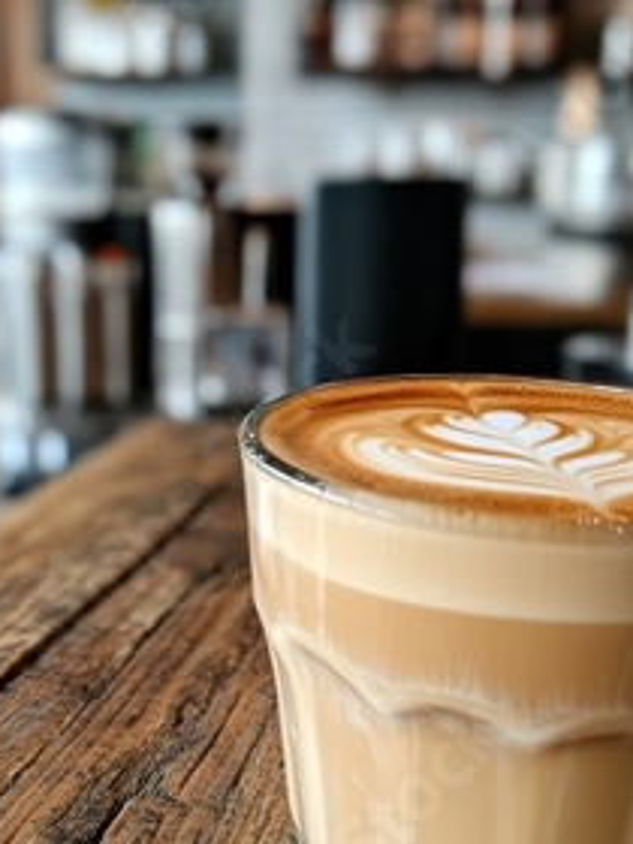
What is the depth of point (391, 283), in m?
1.422
